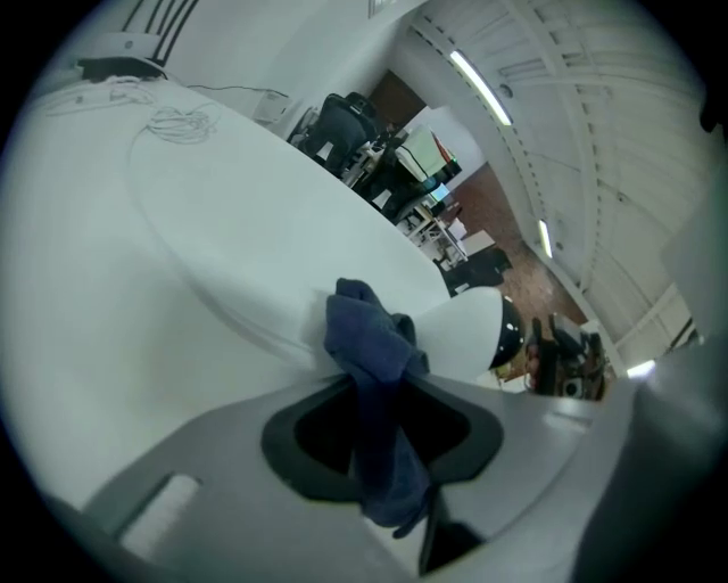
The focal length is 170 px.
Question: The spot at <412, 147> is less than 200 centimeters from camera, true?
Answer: Yes

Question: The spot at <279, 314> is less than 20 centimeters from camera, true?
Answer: Yes

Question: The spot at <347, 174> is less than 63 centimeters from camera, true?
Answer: No

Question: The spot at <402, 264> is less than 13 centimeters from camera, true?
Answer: No

